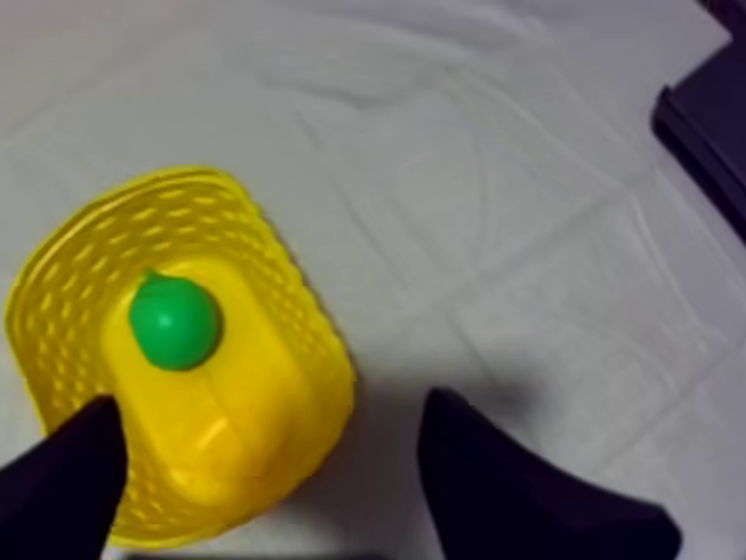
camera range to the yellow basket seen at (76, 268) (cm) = 38.5
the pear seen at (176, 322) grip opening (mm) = 67
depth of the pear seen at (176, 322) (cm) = 38.8
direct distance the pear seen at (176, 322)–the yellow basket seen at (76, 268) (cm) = 8.1
